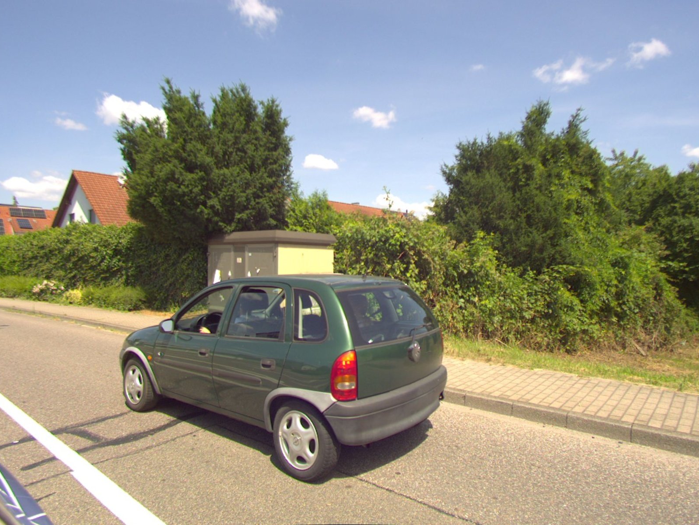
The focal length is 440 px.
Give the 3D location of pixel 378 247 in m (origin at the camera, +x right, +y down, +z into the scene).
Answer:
(0.54, -0.27, 8.13)

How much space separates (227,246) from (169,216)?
172 centimetres

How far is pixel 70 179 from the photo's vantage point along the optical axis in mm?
30585

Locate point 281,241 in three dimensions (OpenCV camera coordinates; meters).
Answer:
(-1.66, -0.50, 10.61)

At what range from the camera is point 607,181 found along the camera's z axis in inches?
547

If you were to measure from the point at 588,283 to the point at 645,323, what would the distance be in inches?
156

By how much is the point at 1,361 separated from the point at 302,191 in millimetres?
8711

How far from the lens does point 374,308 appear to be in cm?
411

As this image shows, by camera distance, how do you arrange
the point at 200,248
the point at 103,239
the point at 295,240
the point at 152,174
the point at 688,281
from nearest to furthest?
the point at 295,240 < the point at 152,174 < the point at 200,248 < the point at 103,239 < the point at 688,281

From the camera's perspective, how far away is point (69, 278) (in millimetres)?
18034

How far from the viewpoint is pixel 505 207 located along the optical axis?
13.8 meters

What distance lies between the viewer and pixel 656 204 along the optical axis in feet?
66.5

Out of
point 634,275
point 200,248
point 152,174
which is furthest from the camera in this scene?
point 634,275

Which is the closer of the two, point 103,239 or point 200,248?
point 200,248

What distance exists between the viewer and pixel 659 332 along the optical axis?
1449cm

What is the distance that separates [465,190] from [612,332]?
669 cm

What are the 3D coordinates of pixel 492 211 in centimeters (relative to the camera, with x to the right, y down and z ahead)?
(453, -155, 1382)

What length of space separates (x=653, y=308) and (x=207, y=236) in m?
14.4

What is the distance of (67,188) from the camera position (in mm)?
31196

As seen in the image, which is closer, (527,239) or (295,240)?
(295,240)

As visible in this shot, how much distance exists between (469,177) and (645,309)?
6.97 m

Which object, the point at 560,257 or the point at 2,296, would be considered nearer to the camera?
the point at 560,257

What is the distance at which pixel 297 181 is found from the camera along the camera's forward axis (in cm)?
1385
